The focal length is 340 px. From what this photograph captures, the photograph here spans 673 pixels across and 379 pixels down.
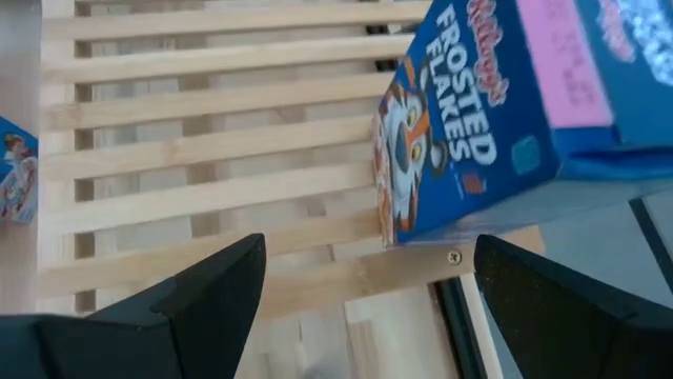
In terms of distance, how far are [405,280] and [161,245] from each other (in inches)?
4.83

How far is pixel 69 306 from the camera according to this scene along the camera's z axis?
0.489ft

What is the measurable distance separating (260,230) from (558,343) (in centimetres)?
13.4

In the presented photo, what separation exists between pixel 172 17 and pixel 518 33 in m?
0.197

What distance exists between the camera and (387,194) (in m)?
0.167

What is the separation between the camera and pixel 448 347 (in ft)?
1.127

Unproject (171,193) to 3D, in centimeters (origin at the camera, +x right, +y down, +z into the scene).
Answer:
(-8.3, 0.0, 17.0)

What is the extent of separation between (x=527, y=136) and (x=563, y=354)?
46 mm

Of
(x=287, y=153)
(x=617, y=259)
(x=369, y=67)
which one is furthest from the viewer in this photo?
(x=617, y=259)

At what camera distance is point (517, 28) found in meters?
0.075

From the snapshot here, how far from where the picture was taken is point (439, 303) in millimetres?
356

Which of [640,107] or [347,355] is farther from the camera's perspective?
[347,355]

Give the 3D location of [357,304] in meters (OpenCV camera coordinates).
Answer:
(0.018, 0.110, 0.339)

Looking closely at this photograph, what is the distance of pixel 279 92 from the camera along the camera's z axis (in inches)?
7.68

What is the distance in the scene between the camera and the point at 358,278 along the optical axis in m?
0.175

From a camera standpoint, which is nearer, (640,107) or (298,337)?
(640,107)

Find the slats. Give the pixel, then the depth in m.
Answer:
(210, 137), 0.181 m

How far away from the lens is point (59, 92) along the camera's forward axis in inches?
6.91
